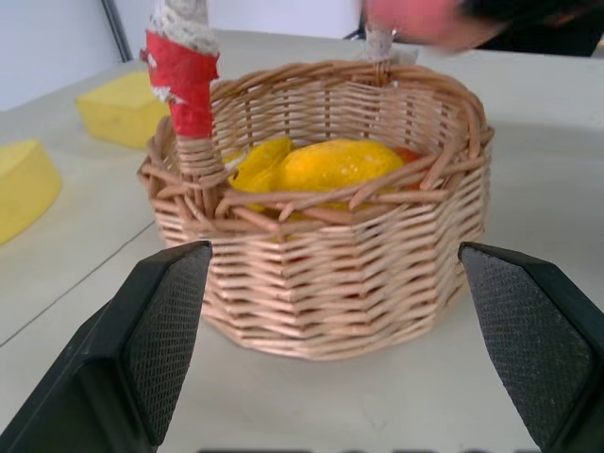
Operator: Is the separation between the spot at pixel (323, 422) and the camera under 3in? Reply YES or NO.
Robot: NO
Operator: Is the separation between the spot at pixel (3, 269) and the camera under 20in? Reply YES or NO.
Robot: YES
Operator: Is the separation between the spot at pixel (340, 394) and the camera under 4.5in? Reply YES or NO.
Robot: NO
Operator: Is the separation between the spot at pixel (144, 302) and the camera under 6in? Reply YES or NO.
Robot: YES
